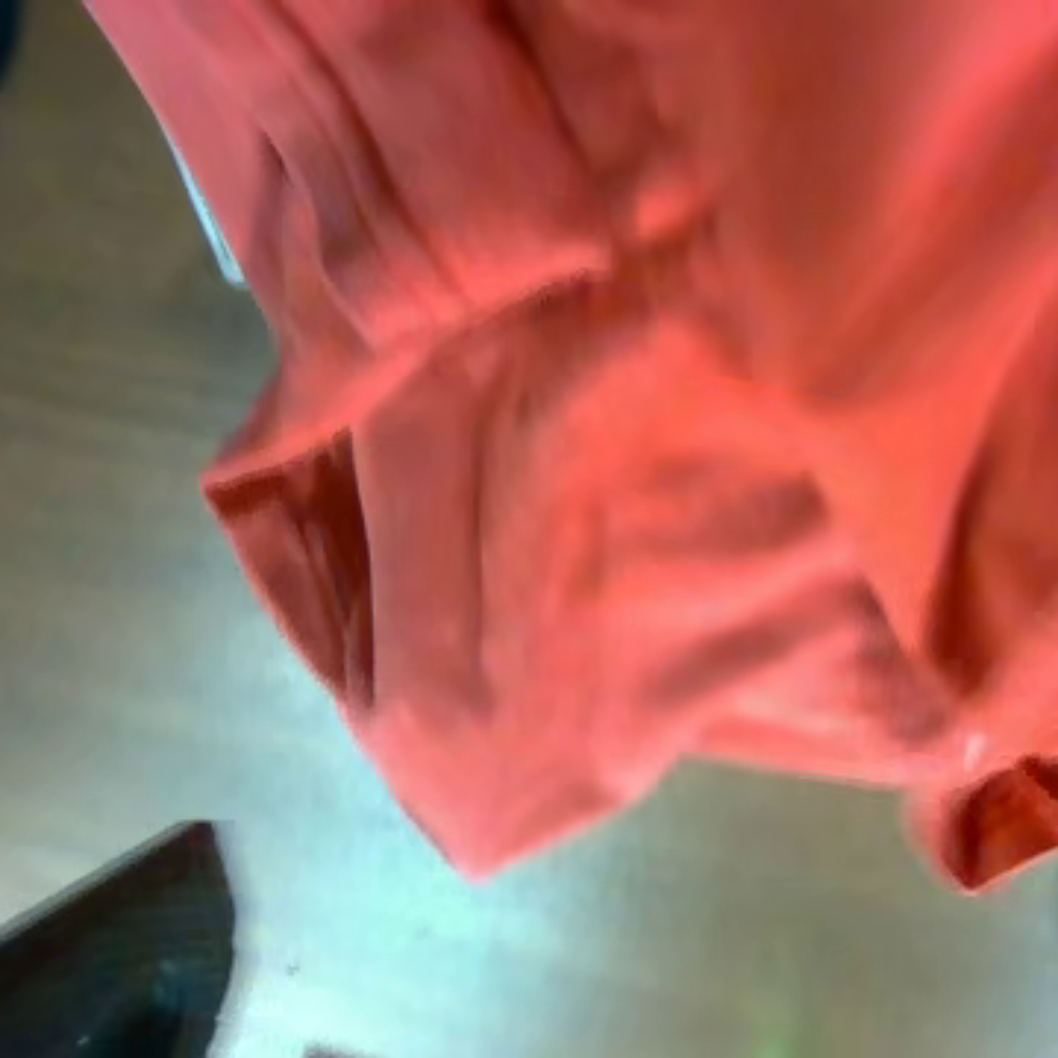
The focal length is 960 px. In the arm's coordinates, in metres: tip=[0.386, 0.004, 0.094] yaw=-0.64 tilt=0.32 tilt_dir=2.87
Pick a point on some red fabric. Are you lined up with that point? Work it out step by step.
Red fabric: at (930, 412)
Spot straight below the gripper: (807, 471)
Offset right in the image: about 0.018 m
Offset up in the image: about 0.017 m
Image right, in the arm's axes = (cos(yaw), sin(yaw)) = (cos(-0.64), sin(-0.64)) = (0.802, -0.597)
Image up, in the arm's axes = (-sin(yaw), cos(yaw)) = (0.597, 0.802)
Move = offset right * image right + offset up * image up = 0.018 * (0.802, -0.597) + 0.017 * (0.597, 0.802) = (0.025, 0.003) m
New position = tip + move = (0.386, 0.004) + (0.025, 0.003) = (0.411, 0.007) m
Length of the move = sqrt(0.025^2 + 0.003^2) = 0.025 m
Lined up (within 0.02 m)? 0.025 >= 0.02, so no
